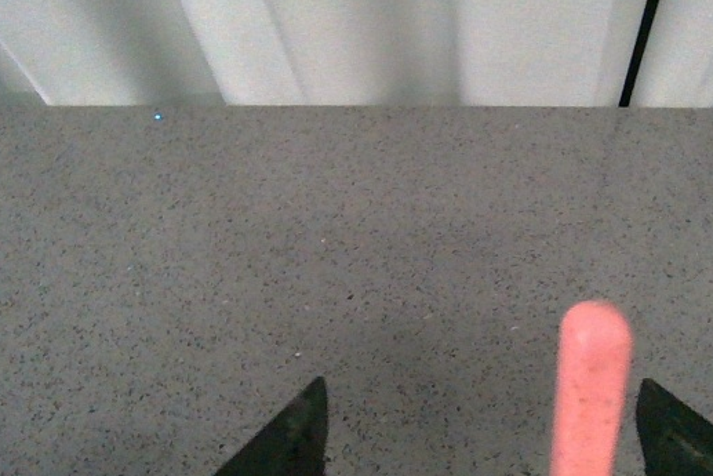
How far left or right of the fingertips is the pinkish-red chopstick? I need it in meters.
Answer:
right: 0.010 metres
